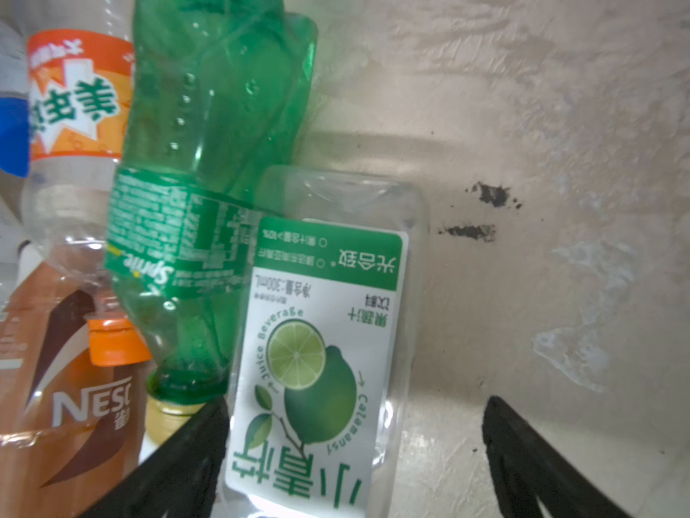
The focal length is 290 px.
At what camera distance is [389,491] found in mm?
136

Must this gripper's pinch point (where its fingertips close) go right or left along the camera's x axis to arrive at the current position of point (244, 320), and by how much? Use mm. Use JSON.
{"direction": "left", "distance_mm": 39}

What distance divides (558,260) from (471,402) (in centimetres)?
6.9

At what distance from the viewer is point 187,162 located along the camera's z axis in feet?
0.29

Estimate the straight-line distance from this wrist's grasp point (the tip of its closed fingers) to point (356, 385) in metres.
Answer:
0.01

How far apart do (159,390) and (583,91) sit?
8.07 inches

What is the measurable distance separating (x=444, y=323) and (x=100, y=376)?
156mm

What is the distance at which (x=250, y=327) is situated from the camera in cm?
10.8

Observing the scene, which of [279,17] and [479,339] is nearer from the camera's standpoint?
[279,17]

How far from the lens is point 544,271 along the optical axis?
12.2 cm

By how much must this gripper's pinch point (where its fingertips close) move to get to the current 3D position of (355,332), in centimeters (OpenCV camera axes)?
(0.1, -2.6, 0.6)

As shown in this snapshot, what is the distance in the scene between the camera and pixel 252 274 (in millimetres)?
108

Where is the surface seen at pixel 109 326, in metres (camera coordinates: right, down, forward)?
(-0.091, 0.025, 0.118)

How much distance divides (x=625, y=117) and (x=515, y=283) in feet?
0.26

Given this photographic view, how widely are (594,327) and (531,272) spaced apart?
1.26 inches

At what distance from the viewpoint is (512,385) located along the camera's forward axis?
4.89 inches

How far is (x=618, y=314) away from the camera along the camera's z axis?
0.12m

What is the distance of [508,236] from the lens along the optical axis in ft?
0.41

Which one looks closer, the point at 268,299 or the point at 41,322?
the point at 268,299

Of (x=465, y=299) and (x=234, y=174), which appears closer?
(x=234, y=174)

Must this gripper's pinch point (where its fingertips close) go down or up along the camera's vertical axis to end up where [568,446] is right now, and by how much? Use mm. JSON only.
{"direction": "down", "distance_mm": 24}

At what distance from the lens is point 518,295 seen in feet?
0.41

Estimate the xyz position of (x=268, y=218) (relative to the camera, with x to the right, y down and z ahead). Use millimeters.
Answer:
(-27, -14, 106)

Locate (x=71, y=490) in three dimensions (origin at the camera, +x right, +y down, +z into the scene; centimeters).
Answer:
(-11.0, 8.7, 12.3)

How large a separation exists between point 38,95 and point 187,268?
0.08 meters
